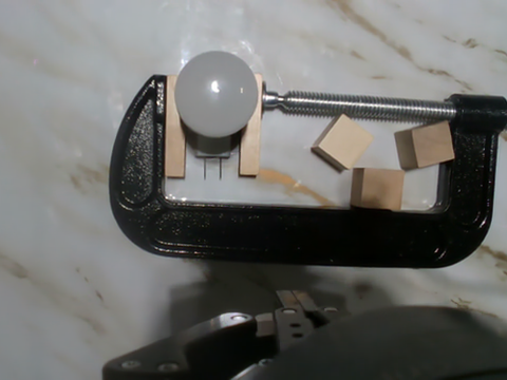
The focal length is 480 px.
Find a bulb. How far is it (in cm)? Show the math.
Location: (217, 86)
Edges: (174, 94), (258, 94)
Apparent span = 258 − 174 = 84 px
Real span ≈ 4.8 cm
Distance from the camera = focal length × real span / apparent span = 480 × 4.8 / 84 = 27.4 cm
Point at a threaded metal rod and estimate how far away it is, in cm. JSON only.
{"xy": [299, 103], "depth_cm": 36.3}
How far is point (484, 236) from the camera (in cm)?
37.1
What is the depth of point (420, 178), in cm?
38.2
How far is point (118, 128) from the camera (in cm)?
38.0
